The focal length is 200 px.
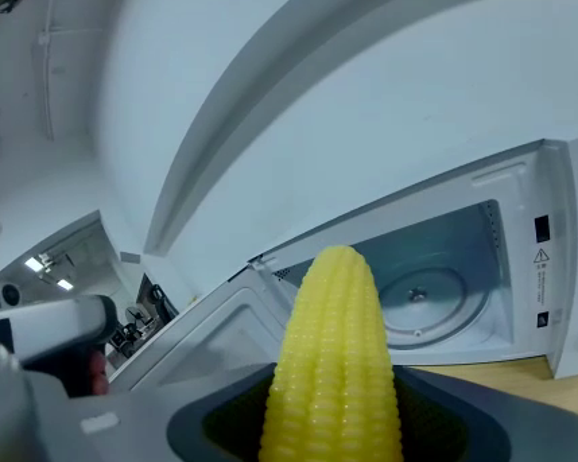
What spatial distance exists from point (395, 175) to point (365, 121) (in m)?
0.174

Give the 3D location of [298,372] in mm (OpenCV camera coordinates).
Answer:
(1, 56, 69)

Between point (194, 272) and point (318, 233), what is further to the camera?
point (194, 272)

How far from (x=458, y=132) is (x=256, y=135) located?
25.99 inches

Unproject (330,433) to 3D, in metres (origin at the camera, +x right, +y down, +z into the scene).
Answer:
(0.010, 0.067, 0.047)

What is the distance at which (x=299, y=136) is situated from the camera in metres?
0.670

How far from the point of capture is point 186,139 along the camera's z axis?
2.642ft

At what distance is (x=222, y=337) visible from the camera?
24.3 centimetres

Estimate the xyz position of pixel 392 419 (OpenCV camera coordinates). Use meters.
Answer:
(0.036, 0.070, 0.049)

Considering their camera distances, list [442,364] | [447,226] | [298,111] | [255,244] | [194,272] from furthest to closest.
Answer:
[194,272]
[255,244]
[298,111]
[447,226]
[442,364]

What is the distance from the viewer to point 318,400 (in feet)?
0.187

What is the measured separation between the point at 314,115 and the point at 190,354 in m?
0.670

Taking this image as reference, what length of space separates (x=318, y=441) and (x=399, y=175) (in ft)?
1.989

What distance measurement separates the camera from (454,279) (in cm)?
27.3

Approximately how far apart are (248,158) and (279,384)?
2.841 ft

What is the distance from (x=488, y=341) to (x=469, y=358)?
1.39 inches

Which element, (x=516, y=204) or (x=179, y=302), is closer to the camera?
(x=516, y=204)

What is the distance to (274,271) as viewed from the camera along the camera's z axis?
0.951ft

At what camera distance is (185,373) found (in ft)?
0.662

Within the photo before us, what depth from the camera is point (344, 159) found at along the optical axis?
1.990 feet

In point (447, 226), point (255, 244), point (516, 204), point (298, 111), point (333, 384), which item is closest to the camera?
point (333, 384)

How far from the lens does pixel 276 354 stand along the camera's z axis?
270 millimetres

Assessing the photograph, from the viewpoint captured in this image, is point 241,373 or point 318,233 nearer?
point 241,373
